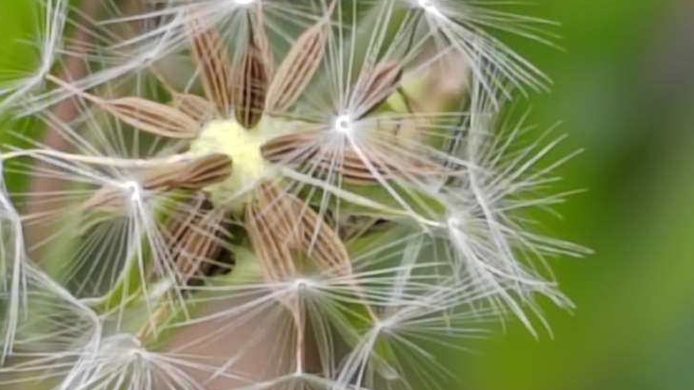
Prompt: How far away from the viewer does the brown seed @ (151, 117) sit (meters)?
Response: around 0.055 meters

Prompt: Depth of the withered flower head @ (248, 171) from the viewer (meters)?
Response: around 0.054 meters

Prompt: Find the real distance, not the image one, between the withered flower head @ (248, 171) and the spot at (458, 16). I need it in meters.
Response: around 0.006 meters

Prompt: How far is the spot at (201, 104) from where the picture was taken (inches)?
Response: around 2.2 inches

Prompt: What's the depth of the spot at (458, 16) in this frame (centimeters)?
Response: around 5.5 centimeters

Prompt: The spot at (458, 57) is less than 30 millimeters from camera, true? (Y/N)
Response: N

